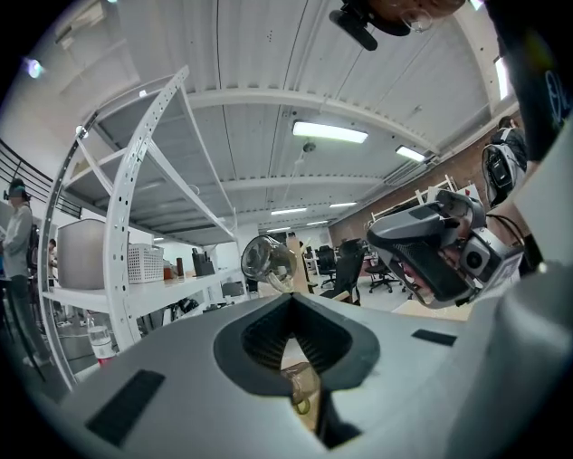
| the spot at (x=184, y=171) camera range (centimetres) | 90.8 |
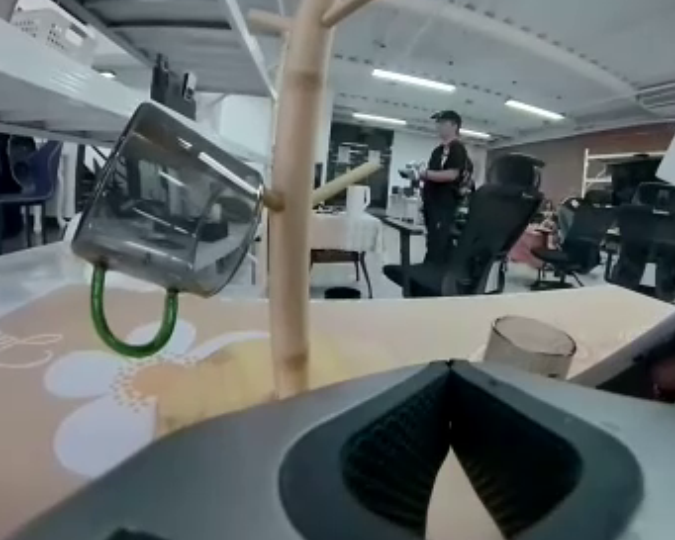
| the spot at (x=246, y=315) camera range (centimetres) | 31.4 |
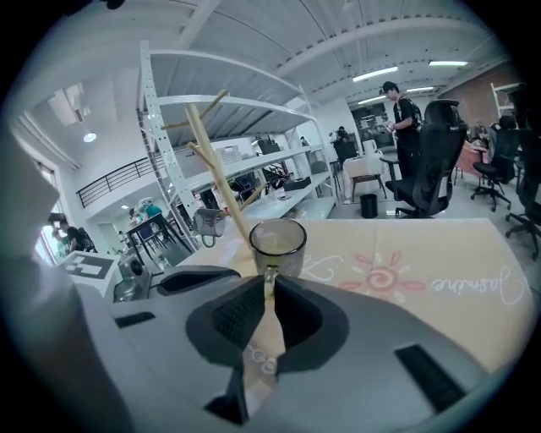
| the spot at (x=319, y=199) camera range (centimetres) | 216.7 |
